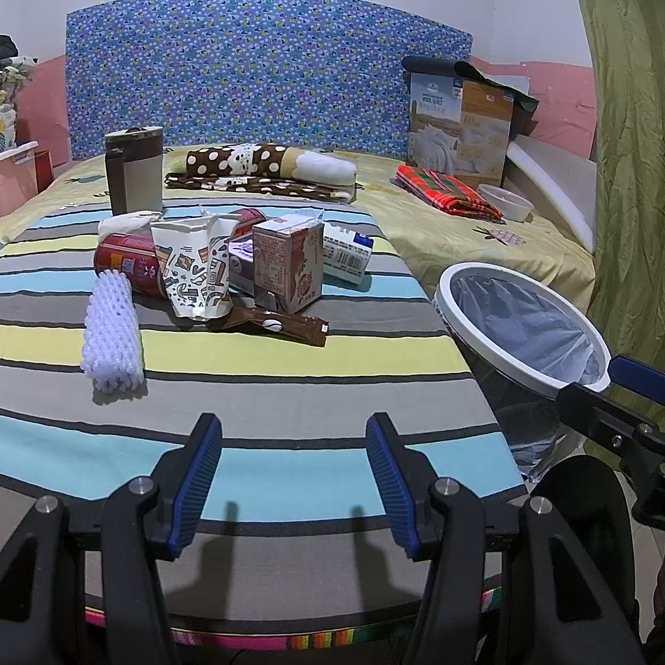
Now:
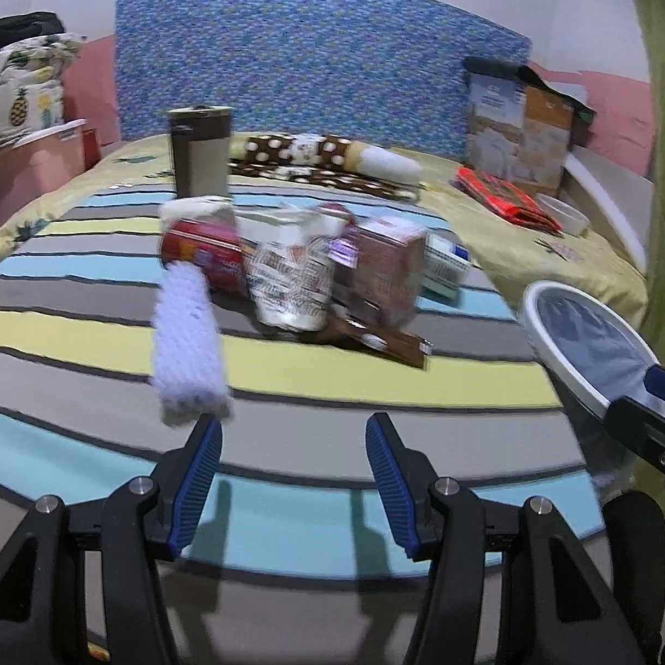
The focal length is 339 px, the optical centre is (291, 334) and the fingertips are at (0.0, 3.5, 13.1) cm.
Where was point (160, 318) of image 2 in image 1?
[91, 318]
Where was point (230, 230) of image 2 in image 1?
[150, 240]
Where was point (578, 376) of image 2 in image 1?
[493, 347]
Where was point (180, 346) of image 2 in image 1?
[105, 339]
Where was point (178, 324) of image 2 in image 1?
[105, 322]
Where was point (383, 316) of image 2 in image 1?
[282, 303]
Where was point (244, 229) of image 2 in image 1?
[159, 237]
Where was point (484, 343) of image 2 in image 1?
[389, 321]
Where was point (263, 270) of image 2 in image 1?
[176, 271]
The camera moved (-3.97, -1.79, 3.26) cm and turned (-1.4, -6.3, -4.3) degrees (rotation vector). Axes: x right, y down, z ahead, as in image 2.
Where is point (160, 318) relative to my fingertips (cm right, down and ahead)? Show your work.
Match in image 1: (91, 318)
Lens distortion: too large to triangulate
Depth ≈ 18.8 cm
Right of the camera ≈ -7.7 cm
Down from the camera ≈ -0.9 cm
From the fingertips = (right, down, depth) - fingertips = (-7.7, -0.9, 18.8) - (0.0, 3.5, 13.1) = (-7.7, -4.4, 5.7) cm
Would closing now pinch that exact spot? no
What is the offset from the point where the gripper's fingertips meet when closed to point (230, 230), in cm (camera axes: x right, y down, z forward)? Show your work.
Match in image 1: (150, 240)
Lens distortion: too large to triangulate
Depth ≈ 24.3 cm
Right of the camera ≈ -4.6 cm
Down from the camera ≈ -7.8 cm
From the fingertips = (right, down, depth) - fingertips = (-4.6, -7.8, 24.3) - (0.0, 3.5, 13.1) = (-4.6, -11.3, 11.2) cm
Would closing now pinch that exact spot? no
